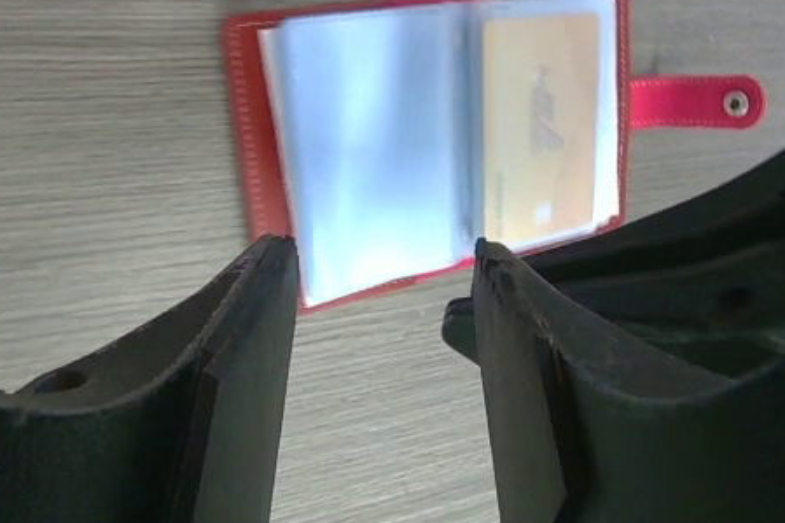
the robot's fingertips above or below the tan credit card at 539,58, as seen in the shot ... Below.
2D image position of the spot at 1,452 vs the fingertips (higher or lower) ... Lower.
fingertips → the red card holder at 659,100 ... 7.1in.
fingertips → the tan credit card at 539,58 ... 5.1in.
